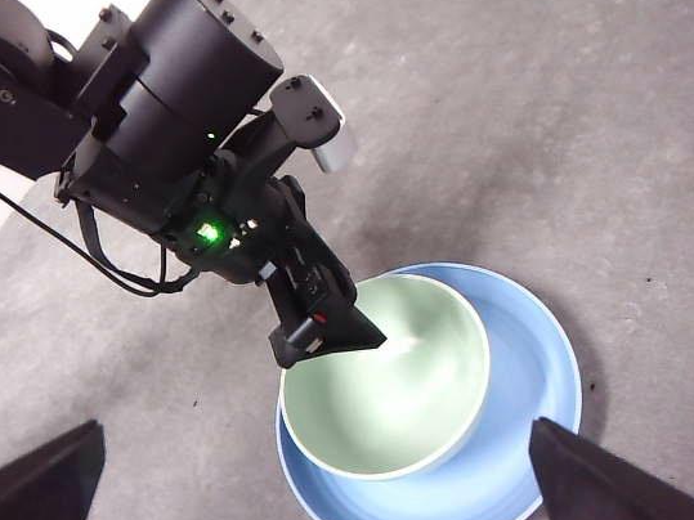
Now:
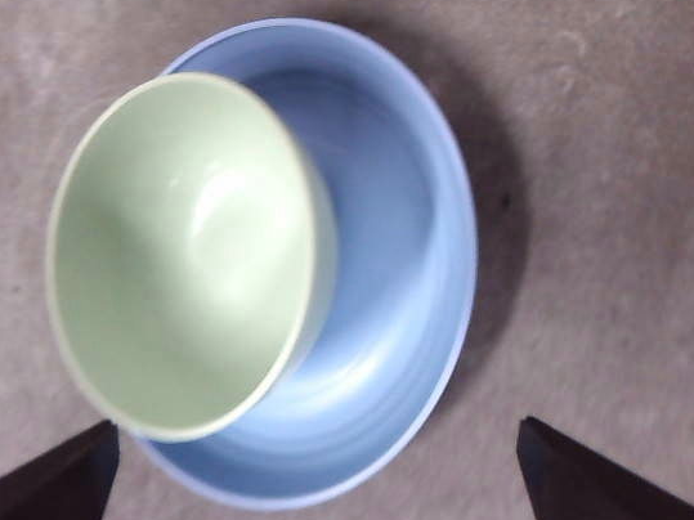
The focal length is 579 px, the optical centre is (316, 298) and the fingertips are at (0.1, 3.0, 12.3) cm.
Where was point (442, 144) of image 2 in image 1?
[561, 343]
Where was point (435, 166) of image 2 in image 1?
[551, 361]
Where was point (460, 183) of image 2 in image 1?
[571, 368]
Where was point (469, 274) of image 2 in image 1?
[575, 421]
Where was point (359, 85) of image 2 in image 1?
[508, 310]
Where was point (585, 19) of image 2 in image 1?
[641, 298]
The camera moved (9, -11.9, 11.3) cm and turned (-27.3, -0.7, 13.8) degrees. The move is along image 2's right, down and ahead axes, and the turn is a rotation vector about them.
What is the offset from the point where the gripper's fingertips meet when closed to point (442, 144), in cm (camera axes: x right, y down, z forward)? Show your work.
Match in image 1: (561, 343)
Lens distortion: small
With the camera's turn undone = (561, 343) rotated by (27.3, 0.7, -13.8) degrees = (565, -15)
Parallax in y = -15 - 144 = -159 px
Pixels from centre = -15 - 298 = -313 px
Depth = (focal length × move down - pixels from centre × move ahead) / parallax = (579 × (-11.9) - (-313) × 11.3) / (-159) = (-6890.1 - (-3536.9)) / (-159) = -3353.2 / (-159) = 21.1 cm
Right of the camera = (x - centre x) × depth / focal length = (442 - 316) × 21.1 / 579 = 4.6 cm
Down from the camera = (y - centre y) × depth / focal length = (144 - 298) × 21.1 / 579 = -5.6 cm
From the fingertips = (right, down, depth) - fingertips = (4.6, -5.6, 21.1) - (0.1, 3.0, 12.3) = (4.5, -8.6, 8.8) cm
Would the fingertips close on that exact spot? no
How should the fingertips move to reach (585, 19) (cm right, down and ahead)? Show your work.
Match in image 1: (641, 298)
Lens distortion: small
With the camera's turn undone = (641, 298) rotated by (27.3, 0.7, -13.8) degrees = (657, -99)
Parallax in y = -99 - 19 = -118 px
Pixels from centre = -99 - 298 = -397 px
Depth = (focal length × move down - pixels from centre × move ahead) / parallax = (579 × (-11.9) - (-397) × 11.3) / (-118) = (-6890.1 - (-4486.1)) / (-118) = -2404 / (-118) = 20.4 cm
Right of the camera ≈ 9.3 cm
Down from the camera ≈ -9.7 cm
From the fingertips = (right, down, depth) - fingertips = (9.3, -9.7, 20.4) - (0.1, 3.0, 12.3) = (9.2, -12.7, 8.1) cm
Would the fingertips close on that exact spot? no
